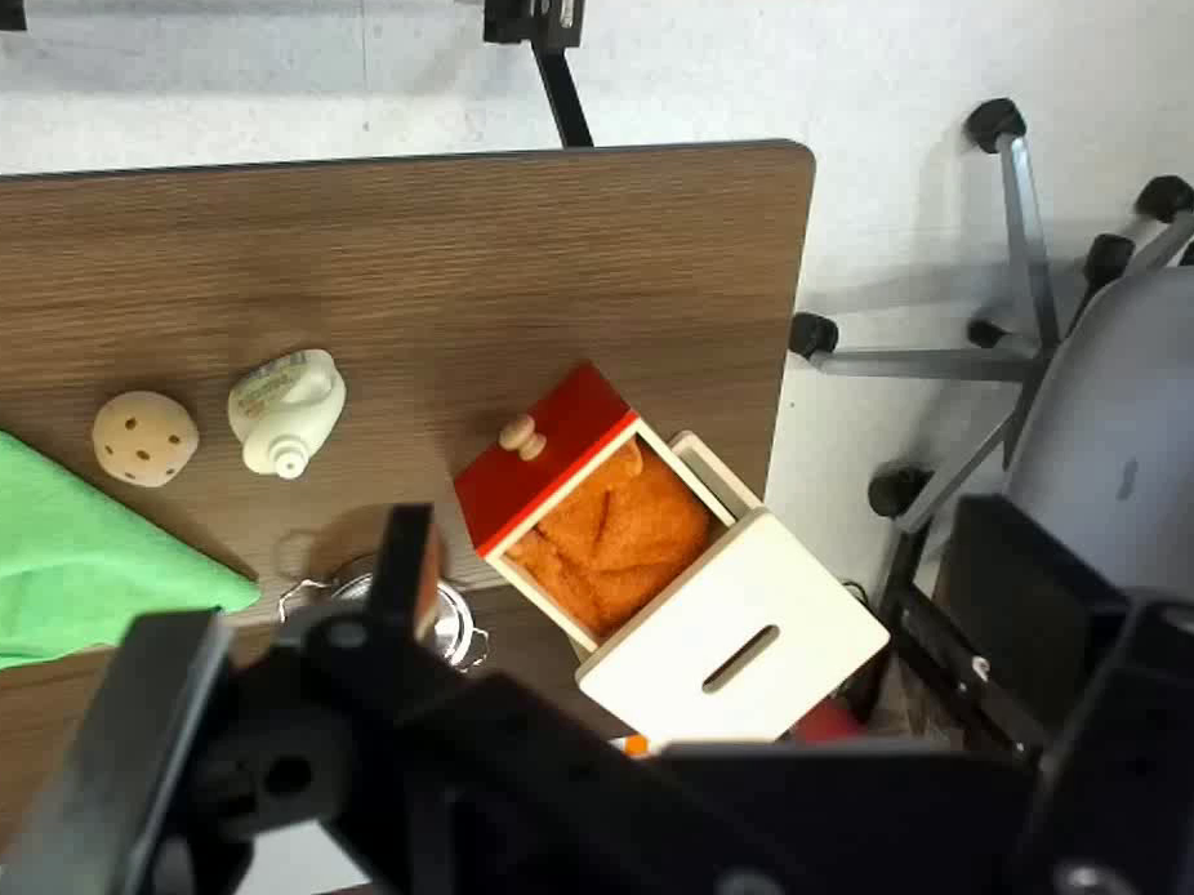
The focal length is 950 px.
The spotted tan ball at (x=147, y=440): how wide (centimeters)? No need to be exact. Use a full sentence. The breadth of the spotted tan ball at (x=147, y=440) is about 5 centimeters.
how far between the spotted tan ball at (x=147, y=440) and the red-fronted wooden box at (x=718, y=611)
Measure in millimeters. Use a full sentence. Measured in 3D, the distance from the spotted tan ball at (x=147, y=440) to the red-fronted wooden box at (x=718, y=611) is 317 millimeters.
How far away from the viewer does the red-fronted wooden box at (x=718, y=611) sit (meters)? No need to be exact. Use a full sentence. The red-fronted wooden box at (x=718, y=611) is at a depth of 0.52 meters.
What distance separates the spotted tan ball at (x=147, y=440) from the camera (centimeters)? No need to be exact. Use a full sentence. From where the picture was taken, the spotted tan ball at (x=147, y=440) is about 49 centimeters away.
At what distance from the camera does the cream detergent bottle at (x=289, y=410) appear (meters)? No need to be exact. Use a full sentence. Relative to the camera, the cream detergent bottle at (x=289, y=410) sits at a depth of 0.48 meters.
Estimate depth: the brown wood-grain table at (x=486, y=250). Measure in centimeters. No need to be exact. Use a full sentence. Measured from the camera, the brown wood-grain table at (x=486, y=250) is 52 centimeters away.
